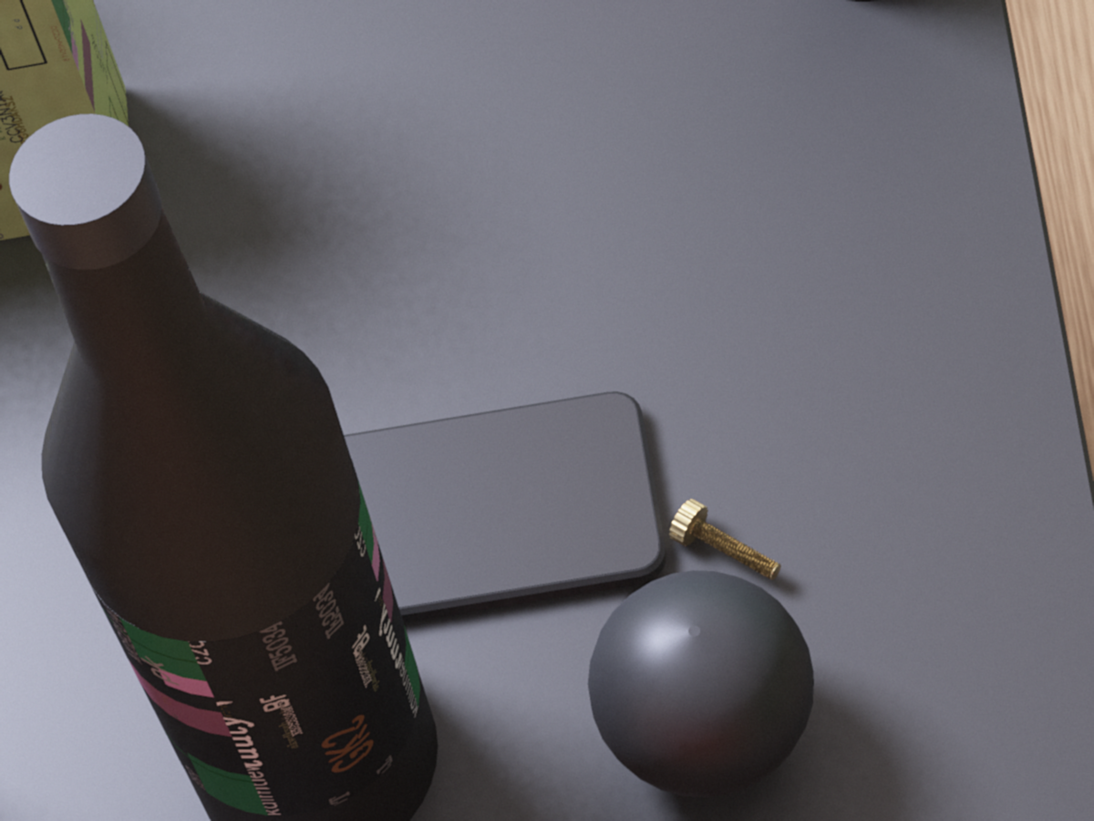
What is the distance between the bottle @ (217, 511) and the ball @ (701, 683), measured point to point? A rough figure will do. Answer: Looks like 18 cm.
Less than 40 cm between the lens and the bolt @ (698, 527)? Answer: no
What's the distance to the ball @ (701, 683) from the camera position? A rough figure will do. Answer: Roughly 79 cm.
